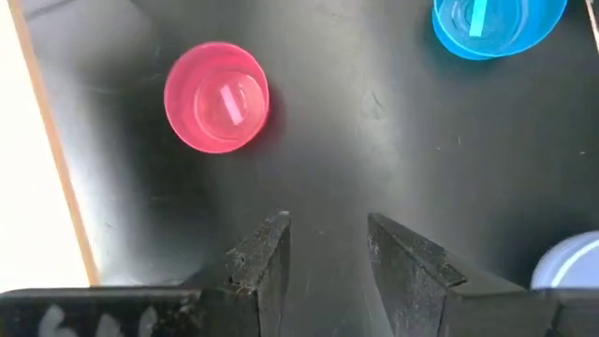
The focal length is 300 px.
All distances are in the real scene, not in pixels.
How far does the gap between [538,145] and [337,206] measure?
0.229 m

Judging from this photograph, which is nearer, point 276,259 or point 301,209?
point 276,259

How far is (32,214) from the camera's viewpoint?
24.4cm

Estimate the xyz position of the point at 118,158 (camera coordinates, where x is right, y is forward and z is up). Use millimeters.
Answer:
(-237, 388, 16)

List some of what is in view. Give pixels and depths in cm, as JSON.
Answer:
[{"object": "upright magenta bowl", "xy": [217, 96], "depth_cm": 36.7}]

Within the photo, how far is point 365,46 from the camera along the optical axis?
346 millimetres

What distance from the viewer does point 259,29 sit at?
360 millimetres

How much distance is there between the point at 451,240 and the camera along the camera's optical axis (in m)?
0.340

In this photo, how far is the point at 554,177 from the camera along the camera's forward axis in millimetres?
325

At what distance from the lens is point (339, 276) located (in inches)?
14.08

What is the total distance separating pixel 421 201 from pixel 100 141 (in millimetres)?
406

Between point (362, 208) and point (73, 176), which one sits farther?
point (73, 176)

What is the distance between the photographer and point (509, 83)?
0.328 metres

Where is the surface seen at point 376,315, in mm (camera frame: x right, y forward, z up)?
(87, 354, -169)

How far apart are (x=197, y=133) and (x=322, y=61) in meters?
0.168

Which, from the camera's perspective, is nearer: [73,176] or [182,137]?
[182,137]

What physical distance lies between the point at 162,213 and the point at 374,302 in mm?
282

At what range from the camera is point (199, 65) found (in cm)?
34.7
